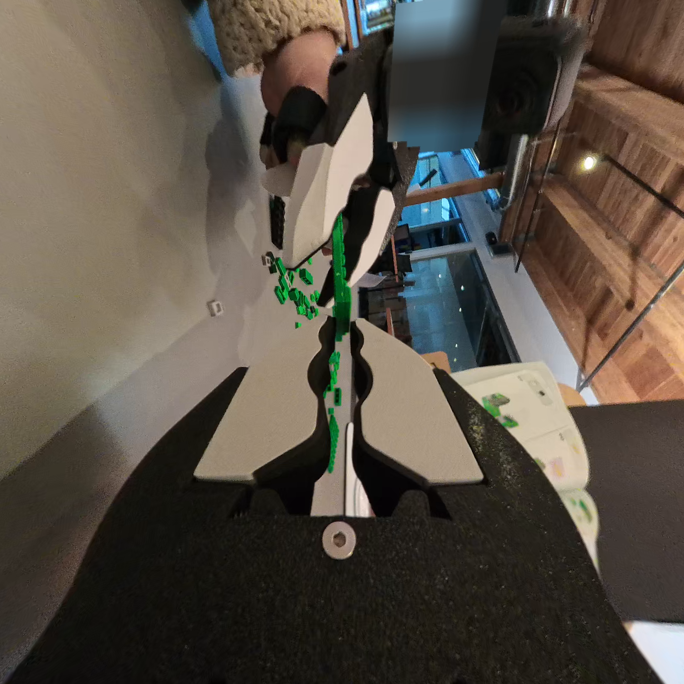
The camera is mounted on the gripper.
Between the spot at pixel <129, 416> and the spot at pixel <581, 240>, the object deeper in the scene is the spot at pixel <581, 240>.
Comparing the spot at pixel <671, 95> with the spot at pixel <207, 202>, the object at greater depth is the spot at pixel <671, 95>.
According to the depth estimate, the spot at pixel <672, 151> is 7.6 feet from the camera.
